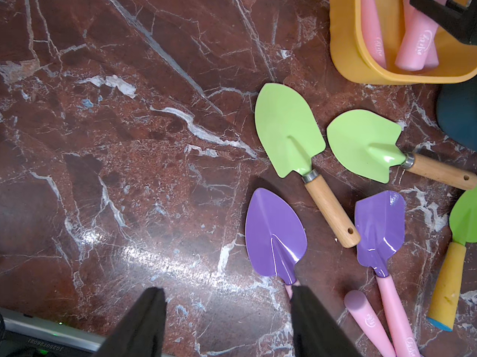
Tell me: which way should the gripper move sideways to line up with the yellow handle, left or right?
right
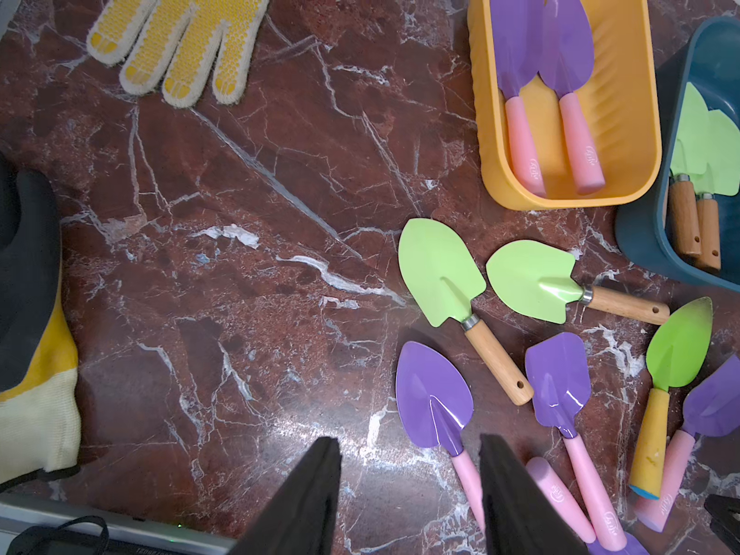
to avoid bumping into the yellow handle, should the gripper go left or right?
left
